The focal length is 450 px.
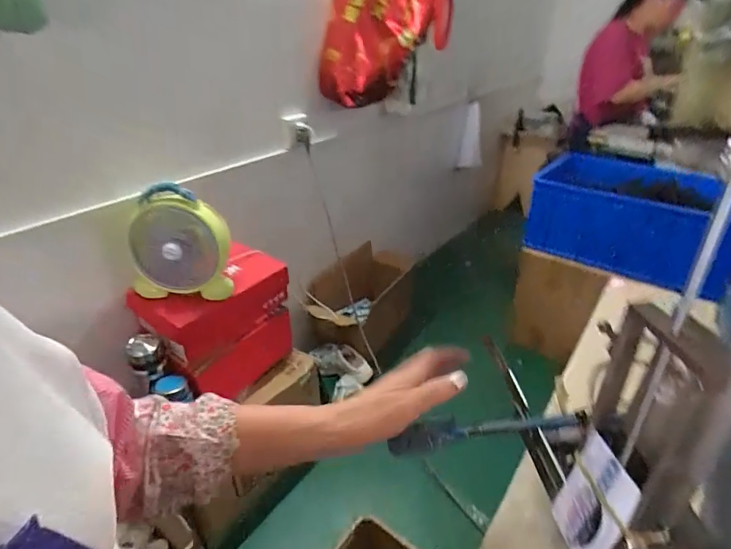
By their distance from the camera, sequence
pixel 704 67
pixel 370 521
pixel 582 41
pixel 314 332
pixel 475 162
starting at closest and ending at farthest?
pixel 704 67 → pixel 370 521 → pixel 314 332 → pixel 582 41 → pixel 475 162

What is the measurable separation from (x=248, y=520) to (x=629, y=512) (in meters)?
1.02

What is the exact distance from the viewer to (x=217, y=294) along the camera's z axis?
3.333ft

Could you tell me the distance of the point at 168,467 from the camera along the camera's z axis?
14.00 inches

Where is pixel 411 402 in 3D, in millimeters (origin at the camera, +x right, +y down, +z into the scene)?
(38, 106, 371)

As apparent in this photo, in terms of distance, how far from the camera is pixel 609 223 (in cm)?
133.7

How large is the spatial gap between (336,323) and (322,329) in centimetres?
5.4

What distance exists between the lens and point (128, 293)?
3.334ft

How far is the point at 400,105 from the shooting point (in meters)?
1.45

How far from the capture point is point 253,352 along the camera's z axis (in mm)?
1125

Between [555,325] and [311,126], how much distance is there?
1.03 metres

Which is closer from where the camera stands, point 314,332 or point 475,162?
point 314,332

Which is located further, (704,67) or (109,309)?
(109,309)

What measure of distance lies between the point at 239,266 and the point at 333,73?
21.98 inches

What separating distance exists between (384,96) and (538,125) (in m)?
1.20

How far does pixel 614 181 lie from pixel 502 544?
1.33 meters

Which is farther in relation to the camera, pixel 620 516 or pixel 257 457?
pixel 257 457

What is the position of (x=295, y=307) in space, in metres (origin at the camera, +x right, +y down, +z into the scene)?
(-0.241, 0.114, 1.546)

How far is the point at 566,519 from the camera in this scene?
0.34 meters

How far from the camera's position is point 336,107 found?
4.292ft

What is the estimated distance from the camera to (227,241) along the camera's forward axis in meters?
1.02

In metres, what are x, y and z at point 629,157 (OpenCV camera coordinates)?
(0.835, -0.368, 1.409)

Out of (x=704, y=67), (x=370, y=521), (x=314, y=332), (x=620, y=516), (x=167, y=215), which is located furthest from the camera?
(x=314, y=332)
